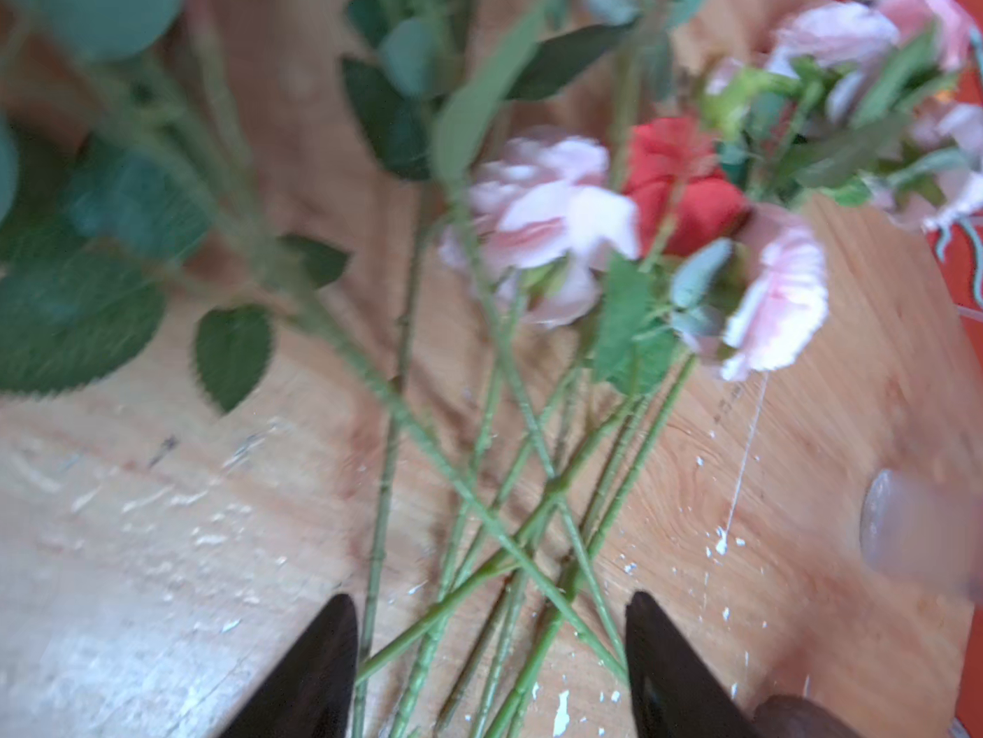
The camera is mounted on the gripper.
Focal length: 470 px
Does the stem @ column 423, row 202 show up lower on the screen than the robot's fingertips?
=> No.
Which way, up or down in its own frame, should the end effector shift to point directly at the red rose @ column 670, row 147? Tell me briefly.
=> Go up.
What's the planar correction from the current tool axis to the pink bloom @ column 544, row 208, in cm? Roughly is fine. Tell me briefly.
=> It's 2 cm to the right and 6 cm up.
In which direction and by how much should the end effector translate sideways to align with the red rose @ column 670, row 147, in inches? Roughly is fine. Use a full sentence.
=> Centering the tool tip on the red rose @ column 670, row 147 calls for a sideways translation of 3 in to the right.
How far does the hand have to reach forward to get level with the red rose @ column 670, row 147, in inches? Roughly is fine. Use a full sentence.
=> Along the tool axis, the red rose @ column 670, row 147 sits beyond the tool tip by 6 in.
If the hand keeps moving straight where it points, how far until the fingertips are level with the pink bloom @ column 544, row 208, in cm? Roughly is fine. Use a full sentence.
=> Projected onto the approach axis, the distance from the fingertips to the pink bloom @ column 544, row 208 comes to 10 cm.
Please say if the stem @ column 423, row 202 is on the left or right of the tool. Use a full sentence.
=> Aligning the TCP with the stem @ column 423, row 202 requires a shift to the left.
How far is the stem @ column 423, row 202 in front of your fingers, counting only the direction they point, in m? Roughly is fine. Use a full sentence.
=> Along the tool axis, the stem @ column 423, row 202 sits beyond the tool tip by 0.13 m.
